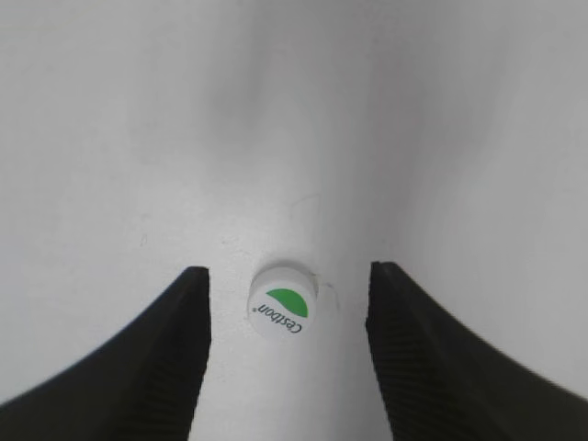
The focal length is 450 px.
* **sideways and up-down end effector shift to the cap:** left 0.3 centimeters; down 5.0 centimeters
* **forward distance from the gripper tips along the approach axis to the cap:** 6.4 centimeters
